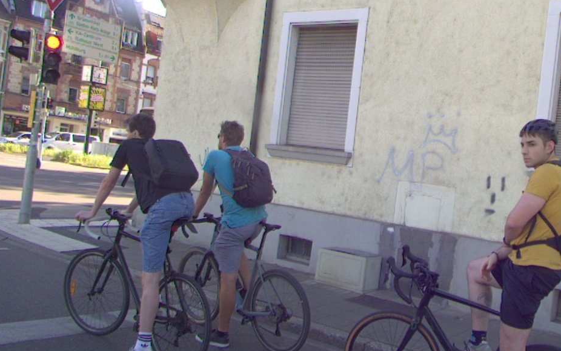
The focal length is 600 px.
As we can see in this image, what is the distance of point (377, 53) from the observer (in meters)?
7.94

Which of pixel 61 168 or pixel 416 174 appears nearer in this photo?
pixel 416 174

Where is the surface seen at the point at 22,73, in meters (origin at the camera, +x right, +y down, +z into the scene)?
(-23.50, -9.16, 61.12)

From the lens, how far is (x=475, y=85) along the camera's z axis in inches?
275

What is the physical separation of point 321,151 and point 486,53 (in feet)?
8.46

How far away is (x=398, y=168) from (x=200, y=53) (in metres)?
4.28

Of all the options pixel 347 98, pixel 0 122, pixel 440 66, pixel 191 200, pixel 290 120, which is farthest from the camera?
pixel 0 122

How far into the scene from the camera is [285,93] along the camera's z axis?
29.6 feet

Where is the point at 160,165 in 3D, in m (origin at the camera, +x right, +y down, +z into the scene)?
(-0.81, -0.07, 4.44)

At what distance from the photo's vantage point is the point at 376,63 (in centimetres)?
791

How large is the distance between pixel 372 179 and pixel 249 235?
314cm

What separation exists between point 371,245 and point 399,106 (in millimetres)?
1787

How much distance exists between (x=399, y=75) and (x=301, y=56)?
1879 mm

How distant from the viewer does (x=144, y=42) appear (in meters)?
70.5

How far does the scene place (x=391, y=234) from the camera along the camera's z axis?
7563 mm

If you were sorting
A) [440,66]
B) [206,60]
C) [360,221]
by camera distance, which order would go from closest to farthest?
[440,66], [360,221], [206,60]

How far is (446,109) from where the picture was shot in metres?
7.21

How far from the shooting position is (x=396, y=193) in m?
7.61

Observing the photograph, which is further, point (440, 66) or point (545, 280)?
point (440, 66)

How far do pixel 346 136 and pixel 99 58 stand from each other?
18.1ft

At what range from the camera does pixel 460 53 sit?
7.12 metres

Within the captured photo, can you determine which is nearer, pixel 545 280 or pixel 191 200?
pixel 545 280

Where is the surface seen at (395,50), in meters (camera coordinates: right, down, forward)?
(1.52, -1.57, 7.72)
